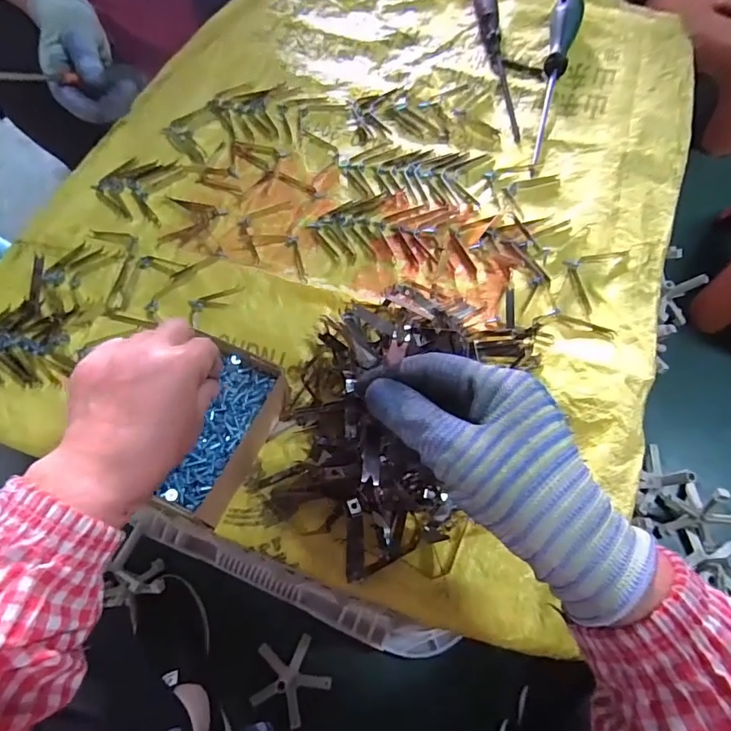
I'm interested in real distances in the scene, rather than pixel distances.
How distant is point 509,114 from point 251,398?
0.423 meters

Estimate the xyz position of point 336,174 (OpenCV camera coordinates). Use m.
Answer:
(-0.031, -0.201, 0.530)

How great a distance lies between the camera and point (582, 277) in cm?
46.8

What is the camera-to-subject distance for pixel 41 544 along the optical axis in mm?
243

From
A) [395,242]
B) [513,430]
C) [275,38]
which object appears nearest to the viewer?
[513,430]

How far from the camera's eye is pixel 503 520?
0.750ft

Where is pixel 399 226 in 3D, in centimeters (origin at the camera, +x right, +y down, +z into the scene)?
(3.3, -13.8, 50.2)

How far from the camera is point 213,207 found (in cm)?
51.2

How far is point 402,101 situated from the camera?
558 millimetres

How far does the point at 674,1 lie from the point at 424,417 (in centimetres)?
119.9

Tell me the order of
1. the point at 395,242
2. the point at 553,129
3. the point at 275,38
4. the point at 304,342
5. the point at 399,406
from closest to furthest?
the point at 399,406 < the point at 304,342 < the point at 395,242 < the point at 553,129 < the point at 275,38

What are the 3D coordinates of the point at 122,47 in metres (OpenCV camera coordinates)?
(-0.352, -0.459, 0.722)

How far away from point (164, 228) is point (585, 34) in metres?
0.527

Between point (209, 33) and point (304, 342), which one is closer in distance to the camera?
point (304, 342)

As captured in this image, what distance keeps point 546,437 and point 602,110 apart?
47.8 centimetres

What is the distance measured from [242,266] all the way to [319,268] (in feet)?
0.243

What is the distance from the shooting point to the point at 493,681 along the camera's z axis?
66.6cm

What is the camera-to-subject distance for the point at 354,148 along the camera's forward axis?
21.41 inches

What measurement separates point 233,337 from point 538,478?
309 millimetres

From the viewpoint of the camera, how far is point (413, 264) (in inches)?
19.13

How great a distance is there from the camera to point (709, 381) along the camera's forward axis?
2.886ft

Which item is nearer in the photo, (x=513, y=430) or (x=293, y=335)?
(x=513, y=430)

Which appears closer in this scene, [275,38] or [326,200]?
[326,200]
